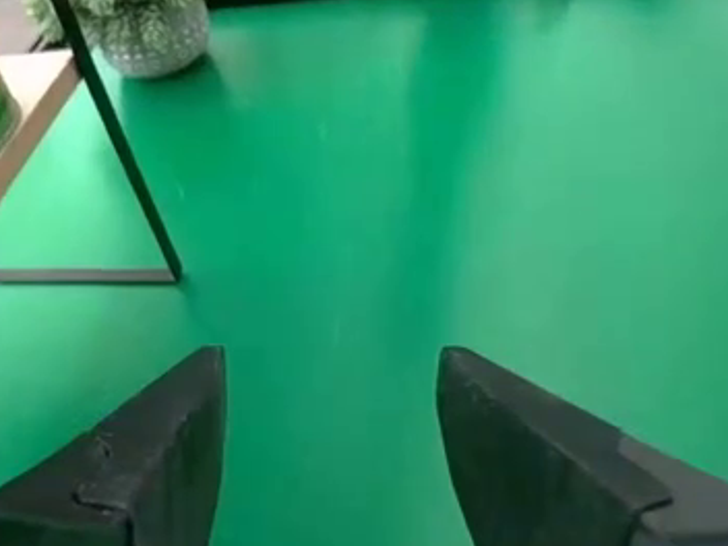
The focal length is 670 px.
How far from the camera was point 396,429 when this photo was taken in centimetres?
31.2

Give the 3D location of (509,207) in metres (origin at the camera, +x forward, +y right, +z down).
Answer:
(0.404, 0.083, -0.038)

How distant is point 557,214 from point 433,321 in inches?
4.09

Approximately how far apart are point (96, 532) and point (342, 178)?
0.395 metres

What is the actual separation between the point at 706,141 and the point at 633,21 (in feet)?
0.486

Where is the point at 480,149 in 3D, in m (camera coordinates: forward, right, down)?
(0.442, 0.073, -0.079)

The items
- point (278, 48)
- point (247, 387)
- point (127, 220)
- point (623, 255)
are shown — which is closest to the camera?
point (247, 387)

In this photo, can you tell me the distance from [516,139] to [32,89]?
0.300m

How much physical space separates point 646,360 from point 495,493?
0.264m

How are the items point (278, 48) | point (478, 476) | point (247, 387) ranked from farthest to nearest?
point (278, 48), point (247, 387), point (478, 476)

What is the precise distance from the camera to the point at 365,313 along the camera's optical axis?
0.359 meters

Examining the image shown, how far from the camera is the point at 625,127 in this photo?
44.5 centimetres

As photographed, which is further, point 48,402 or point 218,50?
point 218,50

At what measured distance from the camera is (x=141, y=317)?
0.369 meters

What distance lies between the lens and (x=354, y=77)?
51.6 centimetres

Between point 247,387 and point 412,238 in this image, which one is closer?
point 247,387

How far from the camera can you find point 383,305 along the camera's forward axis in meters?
0.362

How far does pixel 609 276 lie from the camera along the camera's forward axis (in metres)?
0.363

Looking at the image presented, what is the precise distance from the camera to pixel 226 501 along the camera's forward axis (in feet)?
0.965

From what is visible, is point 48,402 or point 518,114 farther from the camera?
point 518,114

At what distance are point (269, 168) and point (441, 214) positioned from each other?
0.123 meters

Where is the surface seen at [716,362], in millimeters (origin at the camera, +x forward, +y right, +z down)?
(323, 156, 40)

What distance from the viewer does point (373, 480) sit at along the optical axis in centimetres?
29.6
